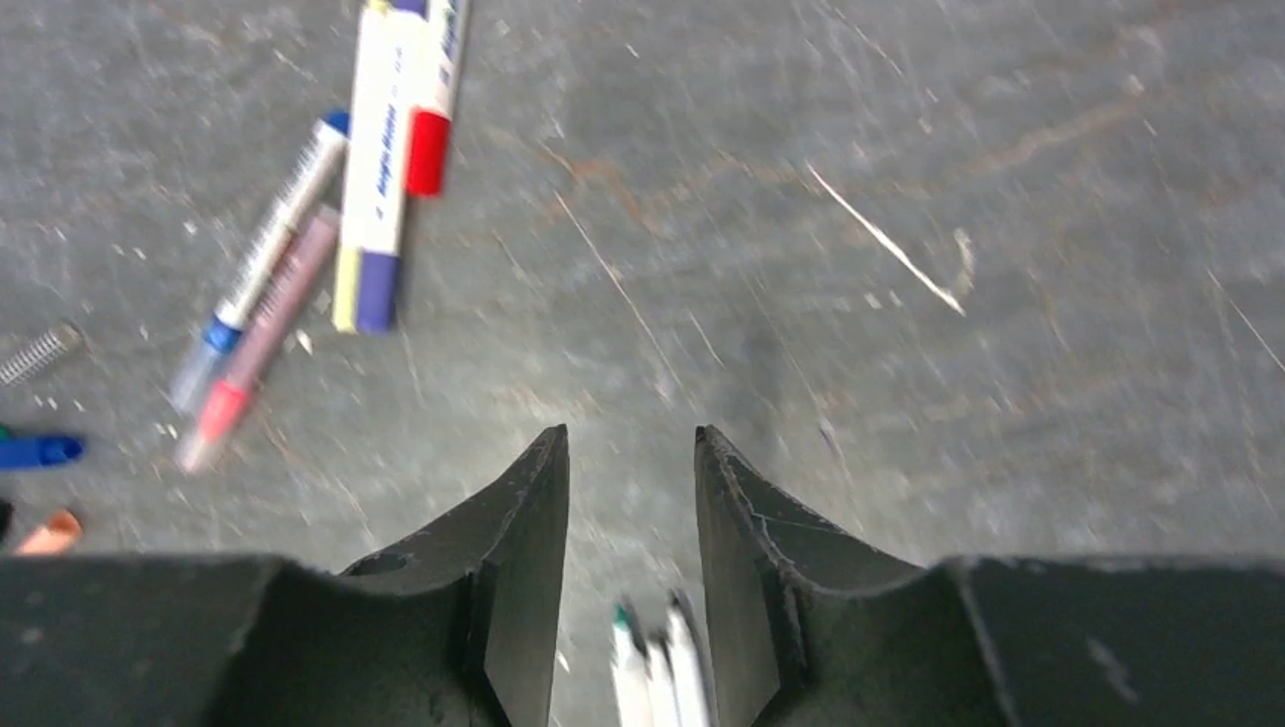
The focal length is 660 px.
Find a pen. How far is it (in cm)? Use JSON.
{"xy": [318, 159], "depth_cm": 24.5}
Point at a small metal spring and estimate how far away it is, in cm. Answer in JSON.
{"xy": [59, 340], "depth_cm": 27.3}
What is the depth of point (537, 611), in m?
0.10
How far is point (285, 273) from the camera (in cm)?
25.1
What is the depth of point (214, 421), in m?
0.26
